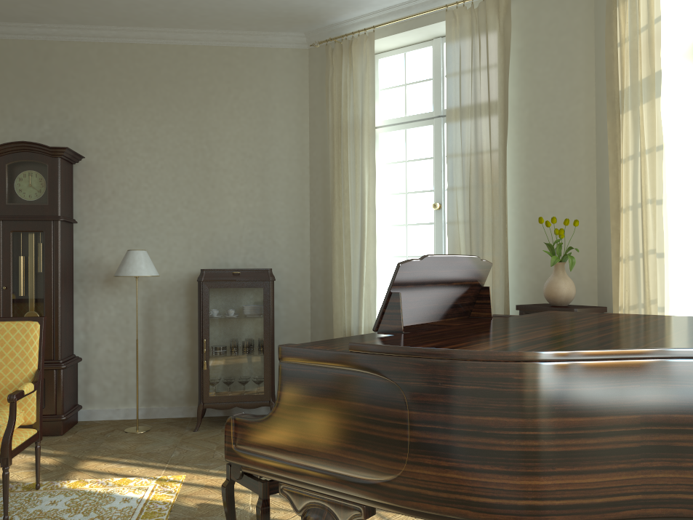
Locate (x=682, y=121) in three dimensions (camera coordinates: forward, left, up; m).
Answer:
(3.85, -2.01, 0.83)

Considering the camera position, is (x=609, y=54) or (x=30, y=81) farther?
(x=30, y=81)

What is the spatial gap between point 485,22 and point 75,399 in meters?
4.67

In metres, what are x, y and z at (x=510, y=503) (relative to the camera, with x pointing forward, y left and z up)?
(1.59, -0.41, -0.60)

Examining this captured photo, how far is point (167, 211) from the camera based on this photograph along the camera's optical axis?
19.8 feet

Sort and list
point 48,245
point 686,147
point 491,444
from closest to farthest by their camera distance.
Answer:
1. point 491,444
2. point 686,147
3. point 48,245

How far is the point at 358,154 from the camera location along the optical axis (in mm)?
5597

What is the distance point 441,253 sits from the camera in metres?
5.62

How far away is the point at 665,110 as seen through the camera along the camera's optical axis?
352cm

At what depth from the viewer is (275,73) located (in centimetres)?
617

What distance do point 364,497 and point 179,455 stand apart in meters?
3.37

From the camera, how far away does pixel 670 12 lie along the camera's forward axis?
385 centimetres

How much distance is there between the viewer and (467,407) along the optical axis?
162 centimetres

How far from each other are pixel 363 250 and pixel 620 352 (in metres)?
3.89

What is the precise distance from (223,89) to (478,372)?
16.7ft

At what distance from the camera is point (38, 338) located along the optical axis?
161 inches

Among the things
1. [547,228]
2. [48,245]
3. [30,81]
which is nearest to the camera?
[547,228]

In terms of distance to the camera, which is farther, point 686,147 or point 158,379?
point 158,379

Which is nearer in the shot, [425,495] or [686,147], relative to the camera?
[425,495]

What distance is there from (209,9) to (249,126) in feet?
3.60

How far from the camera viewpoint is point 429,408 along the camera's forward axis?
1.67 metres

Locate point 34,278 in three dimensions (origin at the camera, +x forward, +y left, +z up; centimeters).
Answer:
(543, 262, -15)

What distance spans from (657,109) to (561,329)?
2.01 m
